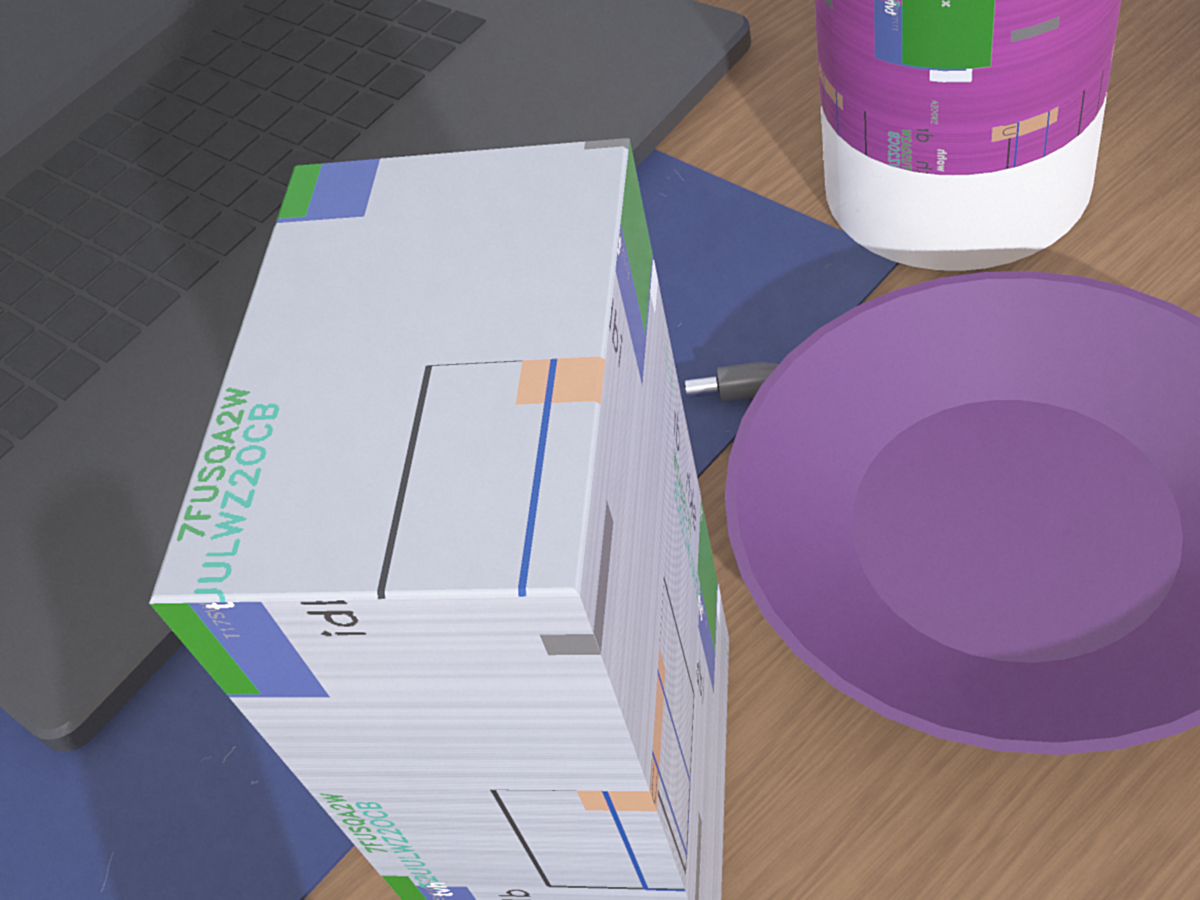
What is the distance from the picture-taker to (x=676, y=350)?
0.428 m

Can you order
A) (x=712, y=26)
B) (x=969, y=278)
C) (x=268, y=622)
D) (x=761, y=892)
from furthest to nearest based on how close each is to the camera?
1. (x=712, y=26)
2. (x=969, y=278)
3. (x=761, y=892)
4. (x=268, y=622)

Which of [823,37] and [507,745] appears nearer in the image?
[507,745]

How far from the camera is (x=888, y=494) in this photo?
0.377 m

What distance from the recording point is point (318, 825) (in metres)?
0.348

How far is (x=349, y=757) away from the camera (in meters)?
0.220

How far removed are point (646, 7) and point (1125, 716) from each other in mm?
335

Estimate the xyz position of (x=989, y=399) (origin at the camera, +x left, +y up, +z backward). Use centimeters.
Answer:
(-11.4, 1.5, -39.1)

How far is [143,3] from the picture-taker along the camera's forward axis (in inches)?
22.21

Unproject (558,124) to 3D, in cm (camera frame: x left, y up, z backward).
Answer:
(1.5, 12.0, -48.9)

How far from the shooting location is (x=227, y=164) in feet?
1.671

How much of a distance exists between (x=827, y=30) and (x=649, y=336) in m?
0.192

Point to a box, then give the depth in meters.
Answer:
(467, 531), 0.180 meters

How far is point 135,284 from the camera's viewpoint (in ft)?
1.556

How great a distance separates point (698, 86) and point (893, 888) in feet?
0.985

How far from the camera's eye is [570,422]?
18.9 cm

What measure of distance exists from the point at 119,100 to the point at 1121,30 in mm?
394

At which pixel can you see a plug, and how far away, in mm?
[731, 381], 403 mm

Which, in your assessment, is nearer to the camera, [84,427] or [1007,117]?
[1007,117]
